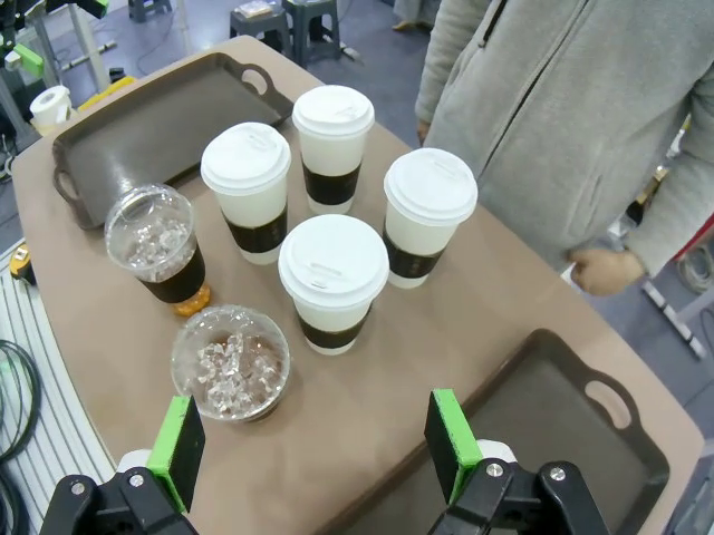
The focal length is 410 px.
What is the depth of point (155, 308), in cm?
46.1
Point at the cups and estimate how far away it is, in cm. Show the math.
Location: (333, 273)
Edges: (279, 254), (372, 303)
Span in the image = sqrt((372 - 279)^2 + (303 - 254)^2) = 105 px
Actual span ≈ 8.4 cm
Distance from the camera = focal length * actual span / span in the image = 410 * 8.4 / 105 = 32.8 cm
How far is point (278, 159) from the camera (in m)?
0.366
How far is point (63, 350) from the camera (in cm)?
41.8
